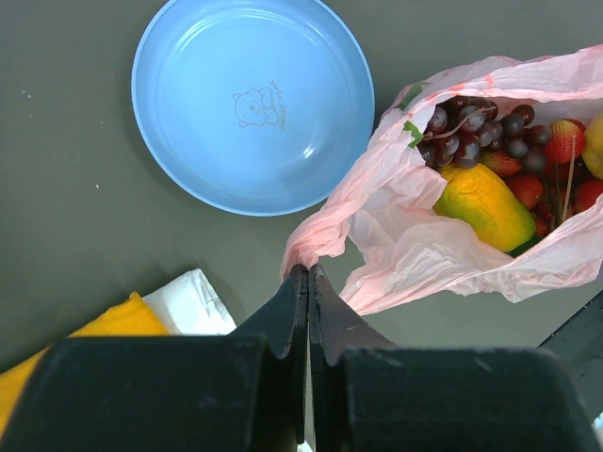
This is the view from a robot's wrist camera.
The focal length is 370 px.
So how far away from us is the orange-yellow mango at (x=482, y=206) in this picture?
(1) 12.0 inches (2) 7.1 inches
1
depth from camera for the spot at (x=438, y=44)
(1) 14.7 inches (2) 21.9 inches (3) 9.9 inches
1
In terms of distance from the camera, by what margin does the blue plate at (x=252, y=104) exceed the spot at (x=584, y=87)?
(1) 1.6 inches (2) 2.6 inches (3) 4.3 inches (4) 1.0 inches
3
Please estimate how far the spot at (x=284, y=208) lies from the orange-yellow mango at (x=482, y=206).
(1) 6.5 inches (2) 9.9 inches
1
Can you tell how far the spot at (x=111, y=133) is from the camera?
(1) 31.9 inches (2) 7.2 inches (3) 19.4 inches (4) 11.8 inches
4
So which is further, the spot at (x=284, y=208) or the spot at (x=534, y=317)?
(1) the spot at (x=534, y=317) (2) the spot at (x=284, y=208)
1
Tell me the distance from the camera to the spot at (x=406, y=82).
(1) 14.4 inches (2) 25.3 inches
1
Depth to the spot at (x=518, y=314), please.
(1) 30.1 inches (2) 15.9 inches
2
